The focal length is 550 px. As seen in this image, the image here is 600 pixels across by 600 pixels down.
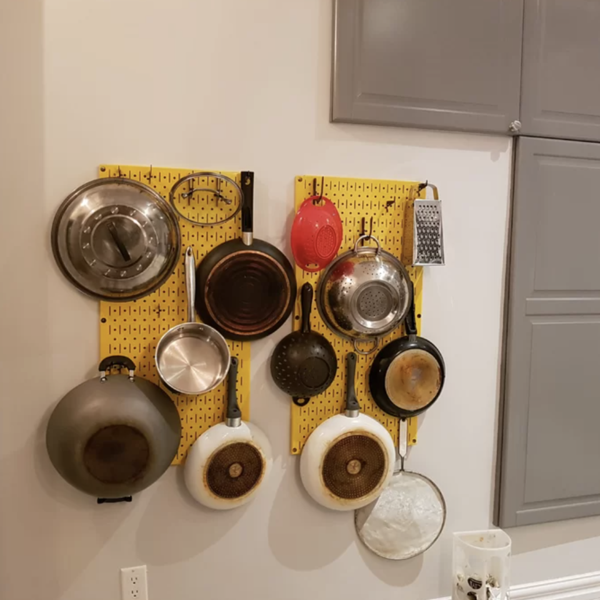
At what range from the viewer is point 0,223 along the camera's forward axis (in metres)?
1.38

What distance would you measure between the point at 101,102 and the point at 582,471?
6.10 feet

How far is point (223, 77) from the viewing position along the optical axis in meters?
1.49

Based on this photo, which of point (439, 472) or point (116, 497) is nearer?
point (116, 497)

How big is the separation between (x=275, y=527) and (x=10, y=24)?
152cm

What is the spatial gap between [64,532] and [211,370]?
59cm

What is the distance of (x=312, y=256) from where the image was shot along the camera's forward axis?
4.94ft

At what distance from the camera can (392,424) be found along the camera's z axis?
1709 mm

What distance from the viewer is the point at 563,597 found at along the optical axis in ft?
6.34

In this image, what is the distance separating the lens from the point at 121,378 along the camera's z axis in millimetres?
1435

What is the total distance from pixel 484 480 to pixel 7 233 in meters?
1.60

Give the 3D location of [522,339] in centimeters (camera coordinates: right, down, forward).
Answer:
(71, 13, 175)

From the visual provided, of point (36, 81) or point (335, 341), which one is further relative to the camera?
point (335, 341)

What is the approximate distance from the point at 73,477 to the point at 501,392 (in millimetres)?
1299

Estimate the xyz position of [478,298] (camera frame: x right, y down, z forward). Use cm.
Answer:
(57, 0, 175)

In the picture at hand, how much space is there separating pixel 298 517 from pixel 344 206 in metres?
0.94

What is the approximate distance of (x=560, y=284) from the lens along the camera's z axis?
69.6 inches

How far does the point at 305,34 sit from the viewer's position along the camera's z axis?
1.54m

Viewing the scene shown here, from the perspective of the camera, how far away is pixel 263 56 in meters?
1.51

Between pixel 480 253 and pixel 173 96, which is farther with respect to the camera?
pixel 480 253

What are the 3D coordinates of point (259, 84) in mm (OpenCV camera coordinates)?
(-111, -594, 1521)
